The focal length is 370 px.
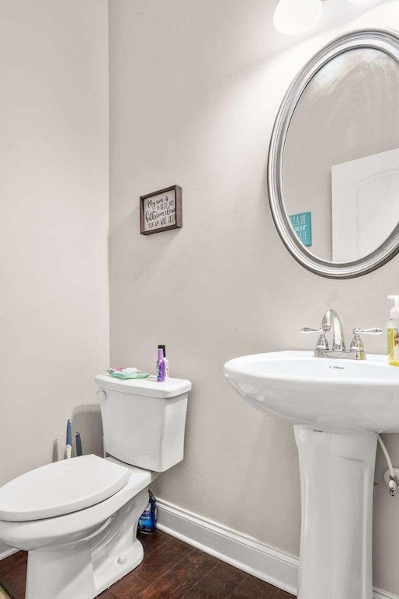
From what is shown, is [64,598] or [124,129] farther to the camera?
[124,129]

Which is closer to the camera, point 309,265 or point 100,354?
point 309,265

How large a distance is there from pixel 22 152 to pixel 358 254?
1.39 metres

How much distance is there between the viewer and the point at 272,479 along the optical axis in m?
1.31

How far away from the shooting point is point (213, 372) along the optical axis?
58.9 inches

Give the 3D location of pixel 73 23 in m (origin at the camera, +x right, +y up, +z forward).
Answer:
(-0.59, 1.29, 1.85)

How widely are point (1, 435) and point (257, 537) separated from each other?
107 centimetres

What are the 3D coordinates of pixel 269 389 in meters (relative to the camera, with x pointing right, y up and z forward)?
(0.15, -0.20, 0.80)

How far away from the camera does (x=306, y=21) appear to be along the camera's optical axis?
4.15 ft

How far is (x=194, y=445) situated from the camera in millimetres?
1533

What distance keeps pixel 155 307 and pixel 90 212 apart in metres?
0.60

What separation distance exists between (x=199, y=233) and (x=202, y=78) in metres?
0.63

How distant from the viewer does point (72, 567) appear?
44.8 inches

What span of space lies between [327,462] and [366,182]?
32.8 inches

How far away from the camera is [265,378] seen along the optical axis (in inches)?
31.4

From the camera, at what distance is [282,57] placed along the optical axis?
137 cm

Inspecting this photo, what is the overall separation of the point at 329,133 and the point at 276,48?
0.40 meters

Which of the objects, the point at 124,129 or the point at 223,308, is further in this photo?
the point at 124,129

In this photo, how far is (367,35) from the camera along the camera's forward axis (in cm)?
120

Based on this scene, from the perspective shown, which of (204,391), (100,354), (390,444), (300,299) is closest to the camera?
(390,444)

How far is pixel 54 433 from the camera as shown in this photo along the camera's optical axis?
163 centimetres

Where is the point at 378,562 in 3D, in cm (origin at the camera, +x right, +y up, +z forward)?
(54, -80, 108)

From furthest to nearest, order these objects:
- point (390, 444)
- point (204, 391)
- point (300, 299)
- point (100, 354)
point (100, 354), point (204, 391), point (300, 299), point (390, 444)
